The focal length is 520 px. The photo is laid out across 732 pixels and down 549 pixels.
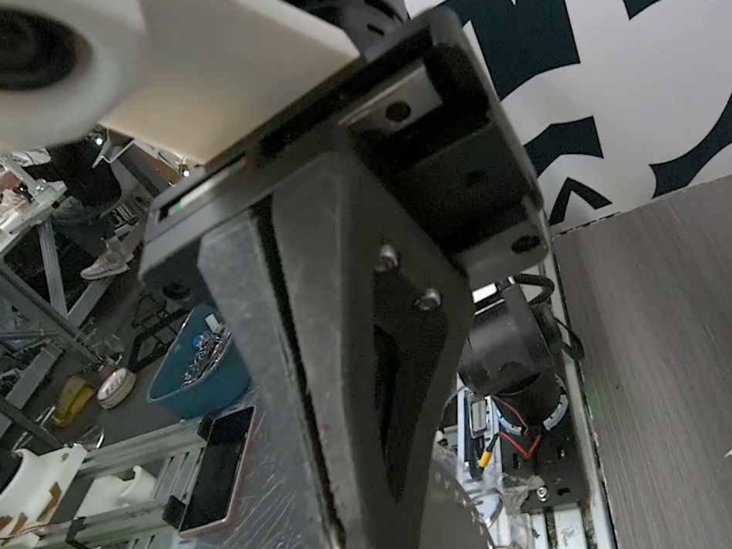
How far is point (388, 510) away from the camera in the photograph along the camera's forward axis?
0.104 m

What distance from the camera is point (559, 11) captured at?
1.887 ft

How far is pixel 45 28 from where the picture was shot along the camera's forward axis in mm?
78

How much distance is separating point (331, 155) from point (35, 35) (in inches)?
2.20

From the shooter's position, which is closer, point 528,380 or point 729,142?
point 528,380

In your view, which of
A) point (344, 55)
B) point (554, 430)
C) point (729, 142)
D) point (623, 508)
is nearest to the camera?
point (344, 55)

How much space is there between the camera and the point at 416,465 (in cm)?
12.1

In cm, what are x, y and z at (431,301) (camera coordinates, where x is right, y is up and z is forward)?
(1.8, -0.7, 13.9)

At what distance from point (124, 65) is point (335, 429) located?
7.2 cm

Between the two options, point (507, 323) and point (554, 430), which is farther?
point (554, 430)

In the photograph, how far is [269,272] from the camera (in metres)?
0.120

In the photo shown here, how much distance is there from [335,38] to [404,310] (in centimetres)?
6.4

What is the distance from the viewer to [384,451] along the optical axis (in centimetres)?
11.9

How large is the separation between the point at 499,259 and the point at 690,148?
636 millimetres

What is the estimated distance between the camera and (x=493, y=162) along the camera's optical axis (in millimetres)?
131

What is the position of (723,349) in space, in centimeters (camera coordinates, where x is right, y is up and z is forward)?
(31.7, -6.3, 44.2)

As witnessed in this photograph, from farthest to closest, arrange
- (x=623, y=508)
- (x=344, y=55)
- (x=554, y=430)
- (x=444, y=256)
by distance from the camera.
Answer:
1. (x=554, y=430)
2. (x=623, y=508)
3. (x=444, y=256)
4. (x=344, y=55)

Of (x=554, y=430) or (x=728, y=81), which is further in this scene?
(x=728, y=81)

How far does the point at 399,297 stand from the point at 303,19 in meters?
0.064

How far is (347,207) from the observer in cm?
11.2

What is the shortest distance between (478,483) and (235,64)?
1.439ft

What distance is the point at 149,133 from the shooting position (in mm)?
129

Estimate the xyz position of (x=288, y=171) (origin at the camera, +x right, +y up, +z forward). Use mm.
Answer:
(-18, 22, 122)
